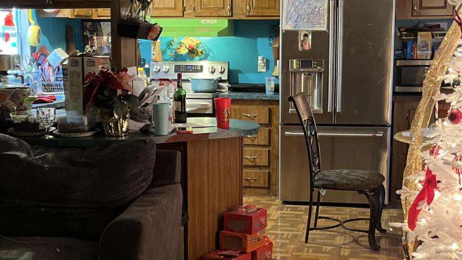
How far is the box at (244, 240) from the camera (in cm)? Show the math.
Edges: (219, 237), (269, 240)
True size ~ 30.9 cm
Size in the image = sqrt((269 - 219)**2 + (240 - 237)**2) = 50 px
Focal length ~ 770 px
Depth = focal length * true size / size in the image = 770 * 30.9 / 50 = 475.9 cm
